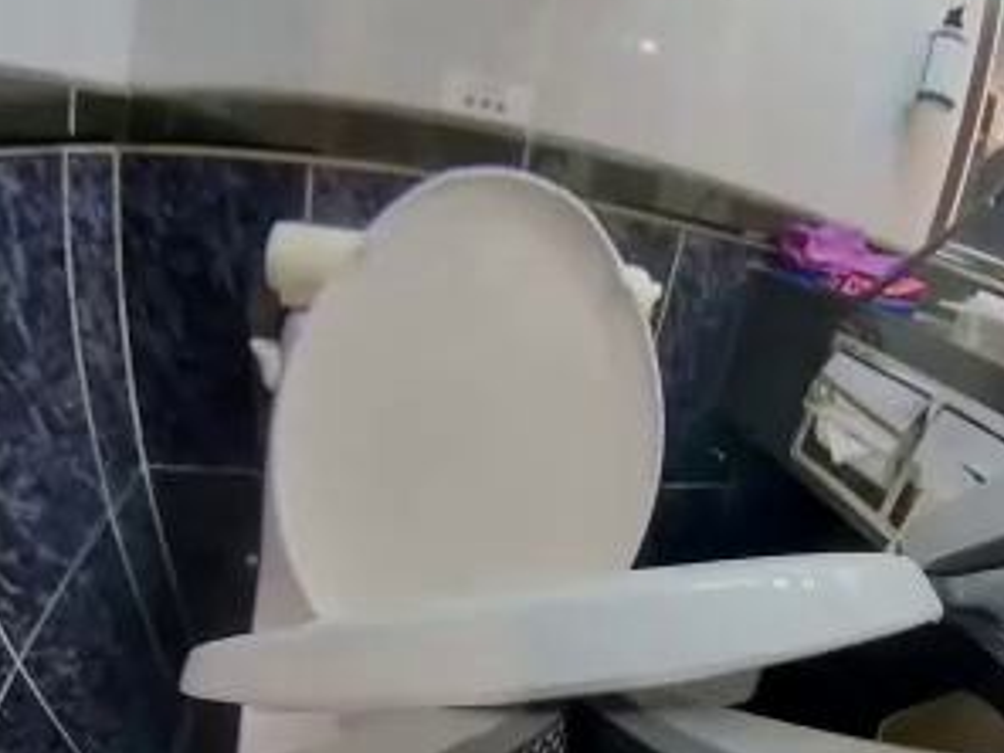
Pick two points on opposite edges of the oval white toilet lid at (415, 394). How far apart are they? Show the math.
True span ≈ 33.5 cm
Edge pixels: (276, 420), (653, 351)
Apparent span = √((653 - 276)² + (420 - 351)²) = 383 px
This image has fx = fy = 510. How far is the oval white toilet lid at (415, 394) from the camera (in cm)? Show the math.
Distance = focal length · true span / apparent span = 510 · 33.5 / 383 = 44.6 cm
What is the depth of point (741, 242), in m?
0.682
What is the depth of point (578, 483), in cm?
49.2
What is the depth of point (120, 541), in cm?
51.4
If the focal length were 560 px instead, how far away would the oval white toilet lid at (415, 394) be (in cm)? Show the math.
Distance = focal length · true span / apparent span = 560 · 33.5 / 383 = 49.0 cm
